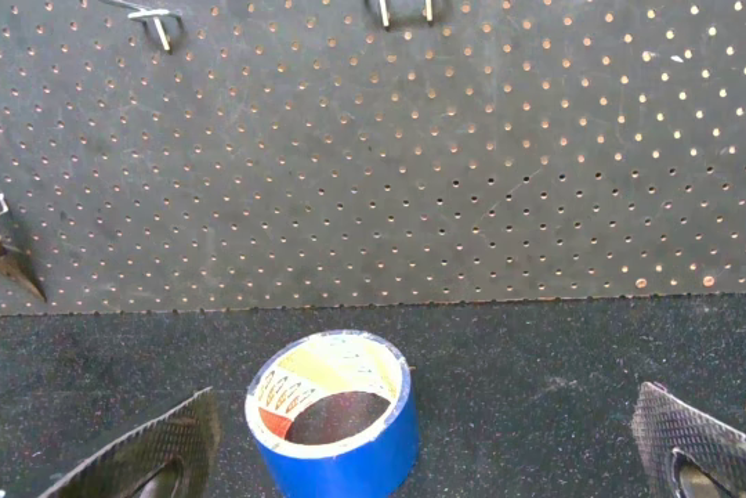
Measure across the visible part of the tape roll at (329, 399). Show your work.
Real size ≈ 8.9 cm
Opposite edges: (246, 414), (416, 414)
Apparent size = 416 − 246 = 170 px
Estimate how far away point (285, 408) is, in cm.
26.8
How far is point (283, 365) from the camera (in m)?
0.260
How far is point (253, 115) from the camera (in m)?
0.327
